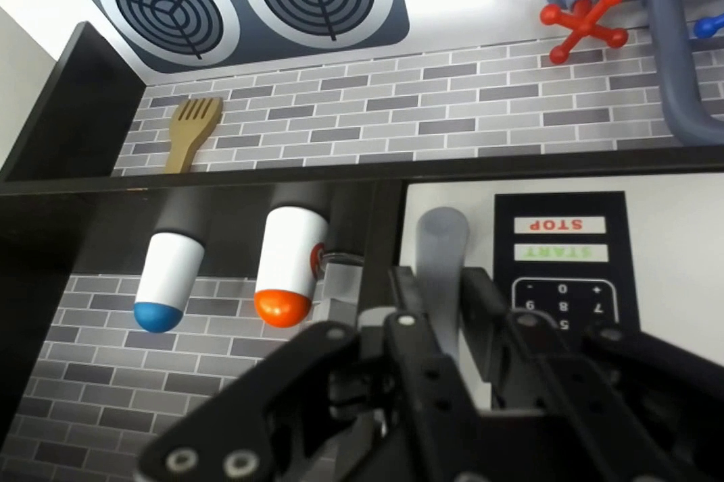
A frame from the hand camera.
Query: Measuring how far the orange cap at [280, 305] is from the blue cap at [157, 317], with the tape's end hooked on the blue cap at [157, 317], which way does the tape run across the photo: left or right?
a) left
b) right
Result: b) right
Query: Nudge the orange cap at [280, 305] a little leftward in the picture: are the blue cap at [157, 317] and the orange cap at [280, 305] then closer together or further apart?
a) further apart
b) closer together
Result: b) closer together
